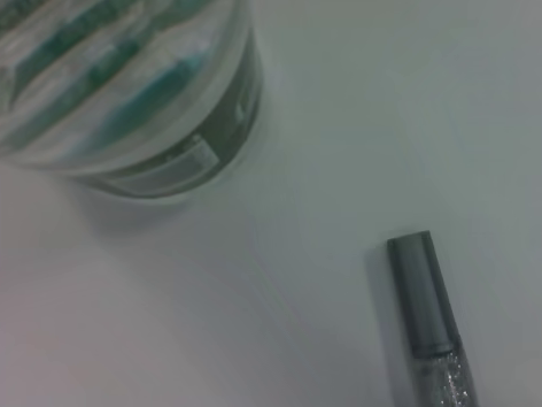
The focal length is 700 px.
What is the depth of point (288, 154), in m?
0.207
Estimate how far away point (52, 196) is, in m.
0.204
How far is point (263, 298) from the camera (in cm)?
20.1
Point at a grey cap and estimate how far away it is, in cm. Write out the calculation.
Pixel: (433, 337)
Opposite edges: (408, 236), (438, 355)
Span in the image = sqrt((438 - 408)**2 + (355 - 236)**2) = 123 px
Real span ~ 3.3 cm
Depth = focal length * real span / span in the image = 700 * 3.3 / 123 = 18.8 cm
